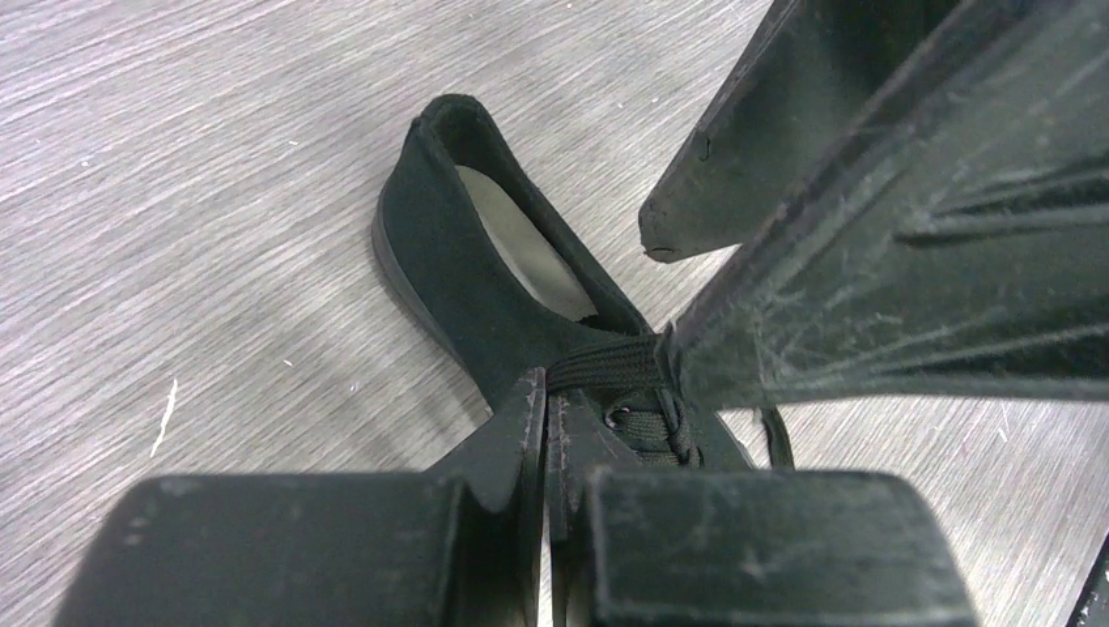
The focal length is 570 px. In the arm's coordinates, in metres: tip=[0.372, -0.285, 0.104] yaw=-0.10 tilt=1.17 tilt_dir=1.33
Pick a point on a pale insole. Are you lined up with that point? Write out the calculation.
Pale insole: pixel (532, 260)
Going straight down, the gripper lands at: (542, 383)
Offset right in the image: about 0.008 m
Offset up in the image: about 0.048 m
Image right, in the arm's axes = (cos(yaw), sin(yaw)) = (cos(-0.10), sin(-0.10)) = (0.995, -0.100)
Image up, in the arm's axes = (-sin(yaw), cos(yaw)) = (0.100, 0.995)
Move = offset right * image right + offset up * image up = 0.008 * (0.995, -0.100) + 0.048 * (0.100, 0.995) = (0.013, 0.047) m
New position = tip + move = (0.372, -0.285) + (0.013, 0.047) = (0.385, -0.238) m
Length of the move = sqrt(0.013^2 + 0.047^2) = 0.049 m
Lined up (within 0.02 m)? 0.049 >= 0.02, so no
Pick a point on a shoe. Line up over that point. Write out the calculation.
Shoe: pixel (498, 280)
Going straight down, the gripper lands at: (542, 383)
Offset right in the image: about -0.006 m
Offset up in the image: about 0.037 m
Image right, in the arm's axes = (cos(yaw), sin(yaw)) = (cos(-0.10), sin(-0.10)) = (0.995, -0.100)
Image up, in the arm's axes = (-sin(yaw), cos(yaw)) = (0.100, 0.995)
Move = offset right * image right + offset up * image up = -0.006 * (0.995, -0.100) + 0.037 * (0.100, 0.995) = (-0.002, 0.037) m
New position = tip + move = (0.372, -0.285) + (-0.002, 0.037) = (0.370, -0.248) m
Length of the move = sqrt((-0.002)^2 + 0.037^2) = 0.037 m
Lined up before moving (within 0.02 m)? 0.037 >= 0.02, so no
